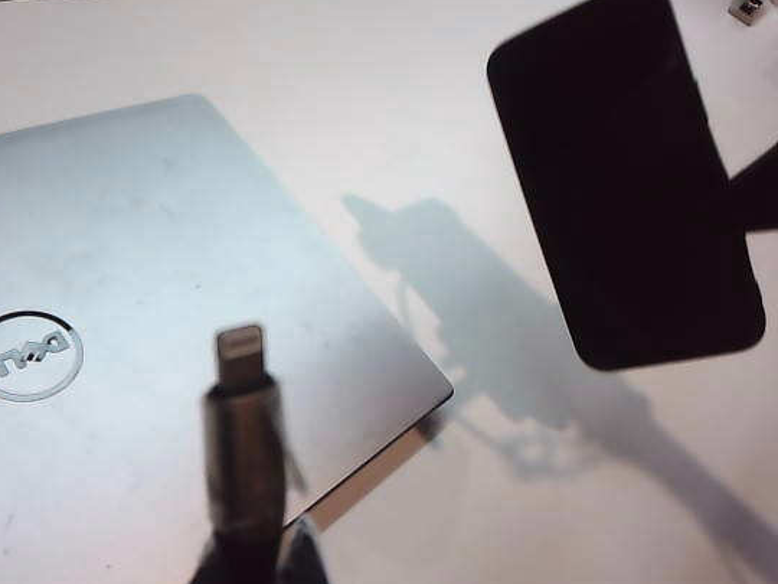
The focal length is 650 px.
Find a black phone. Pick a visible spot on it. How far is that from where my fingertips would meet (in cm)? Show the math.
Where the fingertips would meet: pixel (265, 545), depth ≈ 9.5 cm
Black phone: pixel (623, 176), depth ≈ 28.3 cm
Ahead = object depth - fingertip depth = 28.3 - 9.5 = 18.8 cm
Right of the fingertips ≈ 13.6 cm
Down from the fingertips ≈ -8.4 cm
Distance = sqrt(ahead^2 + right^2 + down^2) = sqrt(18.8^2 + 13.6^2 + (-8.4)^2) = 24.7 cm
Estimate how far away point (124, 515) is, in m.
0.237
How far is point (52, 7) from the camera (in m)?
0.417
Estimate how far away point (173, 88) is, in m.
0.414
